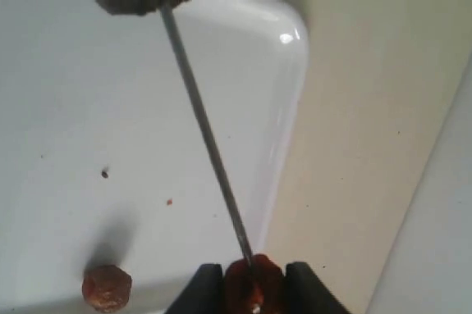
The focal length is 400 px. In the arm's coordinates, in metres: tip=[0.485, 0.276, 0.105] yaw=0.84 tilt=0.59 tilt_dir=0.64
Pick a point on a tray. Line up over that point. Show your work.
Tray: pixel (97, 145)
Going straight down, the gripper lands at: (123, 156)
Error right in the image ≈ -0.012 m
Error up in the image ≈ 0.008 m
Image right, in the arm's axes = (cos(yaw), sin(yaw)) = (cos(0.84), sin(0.84)) = (0.667, 0.745)
Image up, in the arm's axes = (-sin(yaw), cos(yaw)) = (-0.745, 0.667)
Move = error right · image right + error up · image up = -0.012 · (0.667, 0.745) + 0.008 · (-0.745, 0.667) = (-0.014, -0.004) m
Target = tip + move = (0.485, 0.276) + (-0.014, -0.004) = (0.471, 0.272) m
Distance to move = √((-0.014)² + (-0.004)²) = 0.015 m
Lined up to begin with (within 0.02 m)? 0.015 < 0.02, so yes
